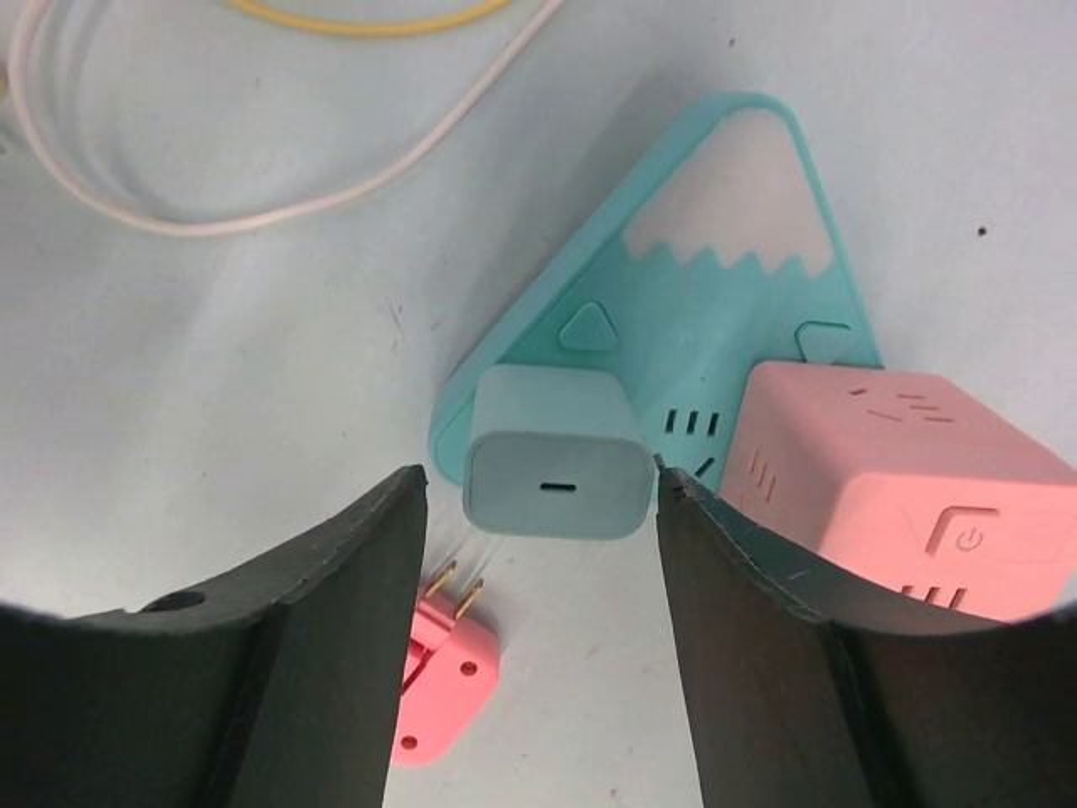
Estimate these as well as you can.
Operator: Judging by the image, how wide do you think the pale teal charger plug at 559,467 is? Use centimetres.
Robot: 3.9 centimetres
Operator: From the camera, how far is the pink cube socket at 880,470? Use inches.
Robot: 5.3 inches
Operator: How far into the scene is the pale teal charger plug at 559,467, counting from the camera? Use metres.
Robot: 0.142 metres
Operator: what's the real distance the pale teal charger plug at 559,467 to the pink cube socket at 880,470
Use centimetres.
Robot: 6.6 centimetres
